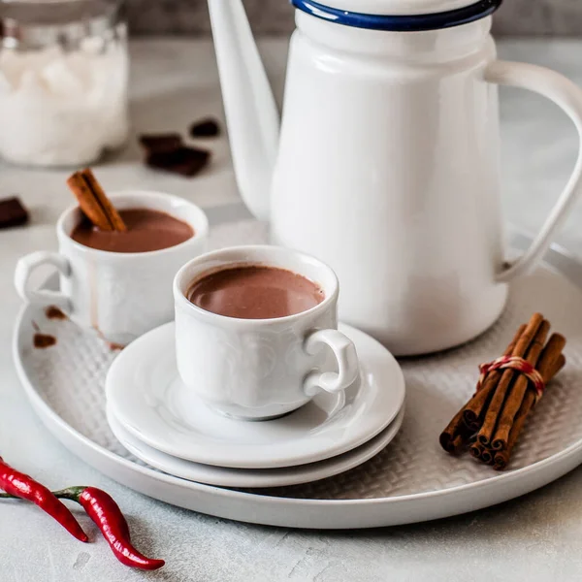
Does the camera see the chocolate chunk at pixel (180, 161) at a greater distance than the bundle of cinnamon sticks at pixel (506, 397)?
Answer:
Yes.
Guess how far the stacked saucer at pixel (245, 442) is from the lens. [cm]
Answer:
About 60.3 cm.
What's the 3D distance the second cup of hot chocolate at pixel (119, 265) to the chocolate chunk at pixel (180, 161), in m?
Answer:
About 0.287 m.
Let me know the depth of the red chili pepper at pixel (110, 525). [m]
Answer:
About 0.583 m.
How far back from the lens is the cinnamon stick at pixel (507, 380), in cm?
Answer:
About 64.2 cm.
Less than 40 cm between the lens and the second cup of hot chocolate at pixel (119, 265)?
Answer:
No.
